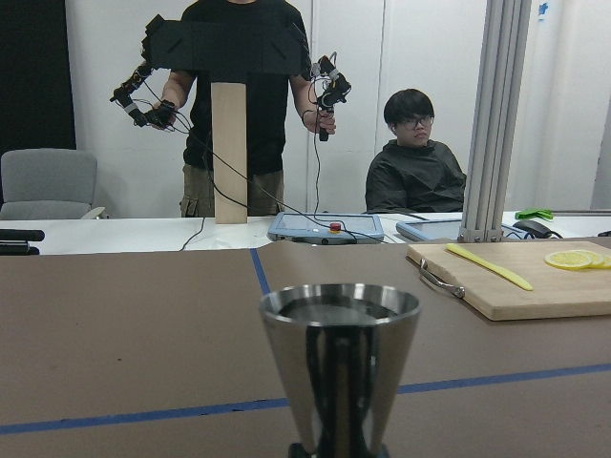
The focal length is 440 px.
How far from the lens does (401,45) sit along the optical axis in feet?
8.509

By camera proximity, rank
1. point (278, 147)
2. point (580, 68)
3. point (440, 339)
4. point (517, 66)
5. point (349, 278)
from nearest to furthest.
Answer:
point (440, 339), point (349, 278), point (517, 66), point (278, 147), point (580, 68)

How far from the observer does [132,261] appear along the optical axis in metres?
0.640

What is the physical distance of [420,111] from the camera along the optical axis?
74.14 inches

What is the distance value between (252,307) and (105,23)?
2328 mm

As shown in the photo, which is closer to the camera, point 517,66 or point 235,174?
point 517,66

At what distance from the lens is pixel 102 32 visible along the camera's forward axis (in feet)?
7.474

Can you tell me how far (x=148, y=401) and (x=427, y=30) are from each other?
275.4 centimetres

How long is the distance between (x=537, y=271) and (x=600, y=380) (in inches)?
9.21

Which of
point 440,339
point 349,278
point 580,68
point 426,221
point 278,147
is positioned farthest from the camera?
point 580,68

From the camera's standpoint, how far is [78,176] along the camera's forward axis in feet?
6.886

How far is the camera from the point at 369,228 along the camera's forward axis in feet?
3.823

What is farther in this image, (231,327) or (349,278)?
(349,278)

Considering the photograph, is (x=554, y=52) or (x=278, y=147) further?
(x=554, y=52)

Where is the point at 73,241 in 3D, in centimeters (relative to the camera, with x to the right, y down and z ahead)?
(-56.7, 2.5, 108.4)

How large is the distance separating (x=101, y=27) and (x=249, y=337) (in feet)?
7.832

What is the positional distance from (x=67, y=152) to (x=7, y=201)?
37.7 cm

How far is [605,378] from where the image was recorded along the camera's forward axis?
376 millimetres

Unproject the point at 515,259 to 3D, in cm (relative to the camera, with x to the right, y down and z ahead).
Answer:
(30.0, 4.0, 63.8)

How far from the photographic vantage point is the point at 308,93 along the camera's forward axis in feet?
4.920

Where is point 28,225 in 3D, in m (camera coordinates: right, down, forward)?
(-0.770, -0.016, 1.227)

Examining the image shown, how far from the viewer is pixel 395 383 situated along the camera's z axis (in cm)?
21.2

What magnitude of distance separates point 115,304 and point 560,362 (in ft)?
1.498
